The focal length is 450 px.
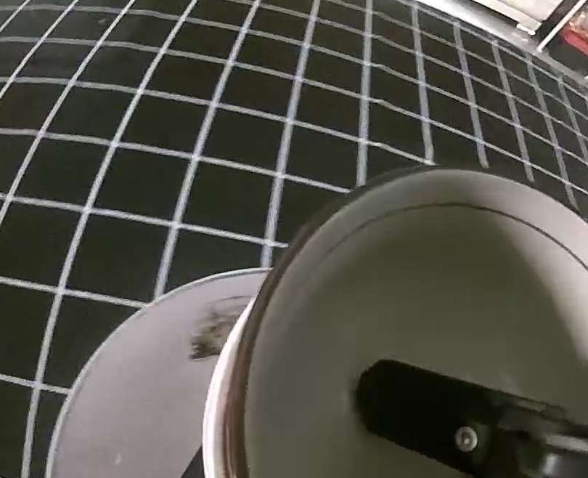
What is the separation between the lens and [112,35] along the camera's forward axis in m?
0.277

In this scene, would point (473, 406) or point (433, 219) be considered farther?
point (433, 219)

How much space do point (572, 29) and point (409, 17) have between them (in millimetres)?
1563

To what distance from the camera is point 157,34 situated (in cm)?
28.6

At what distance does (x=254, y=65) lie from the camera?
0.290 m

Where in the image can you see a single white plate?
(104, 423)

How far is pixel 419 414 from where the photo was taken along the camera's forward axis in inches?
3.01

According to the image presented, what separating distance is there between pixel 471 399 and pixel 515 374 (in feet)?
0.157

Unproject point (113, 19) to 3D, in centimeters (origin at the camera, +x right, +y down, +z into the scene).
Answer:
(-13.7, -16.9, 28.6)

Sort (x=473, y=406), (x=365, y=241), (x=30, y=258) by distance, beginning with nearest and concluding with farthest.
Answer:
(x=473, y=406) < (x=365, y=241) < (x=30, y=258)

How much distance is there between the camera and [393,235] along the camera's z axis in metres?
0.095

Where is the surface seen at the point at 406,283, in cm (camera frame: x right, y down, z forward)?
(2.6, 1.0, 10.0)

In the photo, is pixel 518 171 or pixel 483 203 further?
pixel 518 171

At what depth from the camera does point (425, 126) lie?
1.005ft

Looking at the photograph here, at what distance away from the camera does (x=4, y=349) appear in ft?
0.537

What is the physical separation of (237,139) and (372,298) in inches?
7.03

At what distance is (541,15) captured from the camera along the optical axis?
1.461 metres

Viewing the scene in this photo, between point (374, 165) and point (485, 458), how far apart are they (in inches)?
8.88
